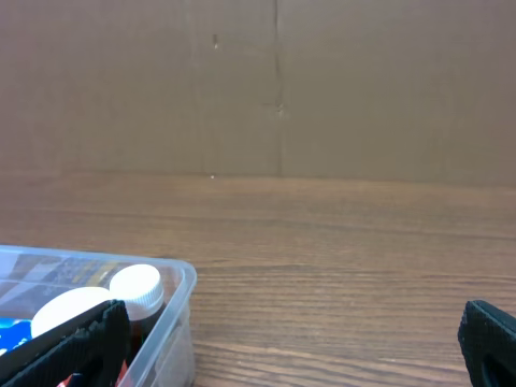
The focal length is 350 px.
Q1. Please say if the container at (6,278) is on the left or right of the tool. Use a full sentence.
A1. Relative to the end effector, the container at (6,278) falls on the left.

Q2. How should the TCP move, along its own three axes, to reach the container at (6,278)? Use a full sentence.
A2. It's 0.239 m left, 0.116 m down and 0.161 m forward in the gripper's frame.

